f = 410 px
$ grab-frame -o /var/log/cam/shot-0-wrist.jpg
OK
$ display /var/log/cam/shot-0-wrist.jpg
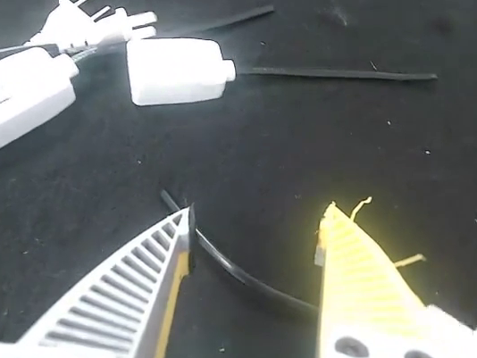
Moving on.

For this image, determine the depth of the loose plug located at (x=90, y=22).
9 in
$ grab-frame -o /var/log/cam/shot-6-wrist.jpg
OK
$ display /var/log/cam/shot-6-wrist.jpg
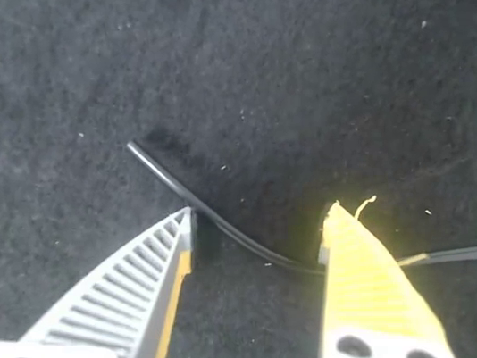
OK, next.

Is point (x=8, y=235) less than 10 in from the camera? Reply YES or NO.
YES
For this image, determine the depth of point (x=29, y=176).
5 in
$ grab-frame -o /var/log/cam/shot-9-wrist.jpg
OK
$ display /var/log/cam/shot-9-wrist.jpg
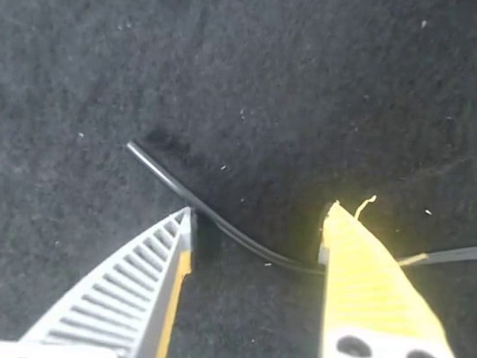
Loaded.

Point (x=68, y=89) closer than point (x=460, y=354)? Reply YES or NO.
YES
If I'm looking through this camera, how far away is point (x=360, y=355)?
3 in
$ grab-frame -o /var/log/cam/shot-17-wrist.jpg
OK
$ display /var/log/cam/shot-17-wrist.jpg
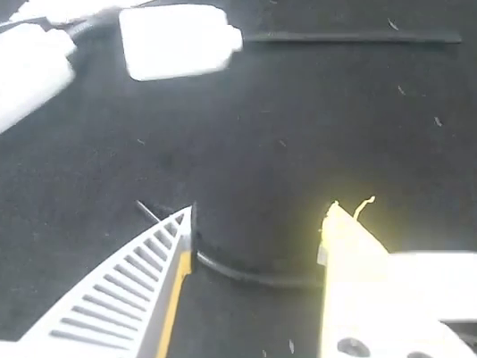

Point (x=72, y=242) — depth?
8 in
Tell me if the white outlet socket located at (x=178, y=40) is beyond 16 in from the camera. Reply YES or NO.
NO
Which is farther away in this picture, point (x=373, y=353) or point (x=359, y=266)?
point (x=359, y=266)
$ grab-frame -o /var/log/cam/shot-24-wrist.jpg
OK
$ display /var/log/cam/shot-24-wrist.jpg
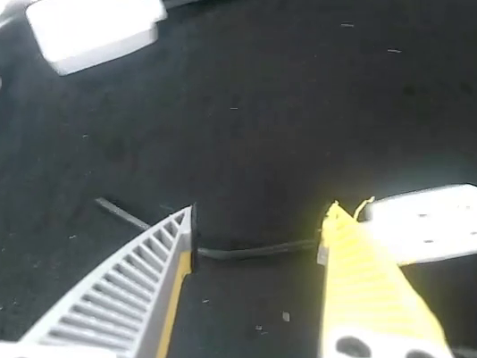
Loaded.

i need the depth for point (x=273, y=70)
8 in
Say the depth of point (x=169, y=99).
8 in
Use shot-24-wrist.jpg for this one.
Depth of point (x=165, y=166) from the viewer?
8 in
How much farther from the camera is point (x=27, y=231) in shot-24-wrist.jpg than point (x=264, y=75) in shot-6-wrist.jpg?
3 in
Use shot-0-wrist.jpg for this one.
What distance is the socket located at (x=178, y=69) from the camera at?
8 in
